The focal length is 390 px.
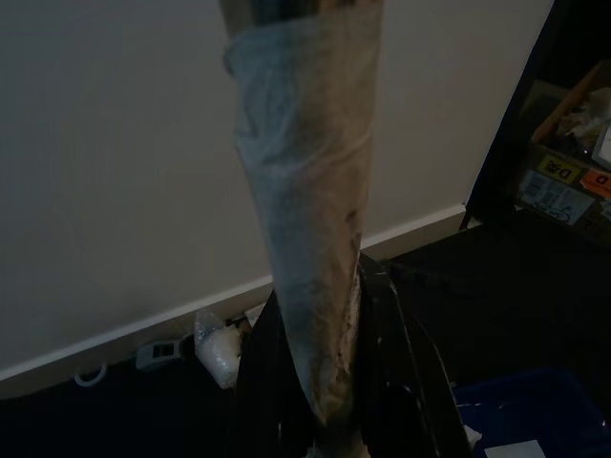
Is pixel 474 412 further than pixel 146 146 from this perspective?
Yes

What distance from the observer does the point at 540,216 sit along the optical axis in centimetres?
86.2

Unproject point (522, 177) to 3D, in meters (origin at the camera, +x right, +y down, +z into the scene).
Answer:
(0.463, -0.106, 0.840)

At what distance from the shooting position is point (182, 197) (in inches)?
19.98

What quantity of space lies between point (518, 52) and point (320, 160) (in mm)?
645

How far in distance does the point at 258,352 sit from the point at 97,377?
2.341ft

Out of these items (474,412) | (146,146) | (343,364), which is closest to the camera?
(343,364)

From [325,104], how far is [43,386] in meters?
0.79

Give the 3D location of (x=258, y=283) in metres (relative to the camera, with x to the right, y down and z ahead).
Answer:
(-0.092, 0.102, 0.686)

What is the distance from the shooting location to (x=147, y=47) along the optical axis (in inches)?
14.90

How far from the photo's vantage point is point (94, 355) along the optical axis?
0.63 meters

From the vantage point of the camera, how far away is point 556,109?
2.768ft

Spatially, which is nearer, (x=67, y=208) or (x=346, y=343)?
(x=346, y=343)

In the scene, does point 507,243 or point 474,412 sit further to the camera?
point 507,243

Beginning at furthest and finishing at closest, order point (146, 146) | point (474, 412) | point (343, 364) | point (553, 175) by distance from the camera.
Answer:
1. point (553, 175)
2. point (474, 412)
3. point (146, 146)
4. point (343, 364)

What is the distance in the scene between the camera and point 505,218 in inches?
34.53

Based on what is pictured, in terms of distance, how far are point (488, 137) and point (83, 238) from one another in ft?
2.18

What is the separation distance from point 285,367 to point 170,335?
0.67 meters

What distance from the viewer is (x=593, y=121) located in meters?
0.85

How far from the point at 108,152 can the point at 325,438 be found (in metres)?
0.45

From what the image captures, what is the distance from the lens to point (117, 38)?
0.36m

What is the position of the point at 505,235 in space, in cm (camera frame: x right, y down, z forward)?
(42.9, 2.0, 84.8)

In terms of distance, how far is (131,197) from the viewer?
479 mm
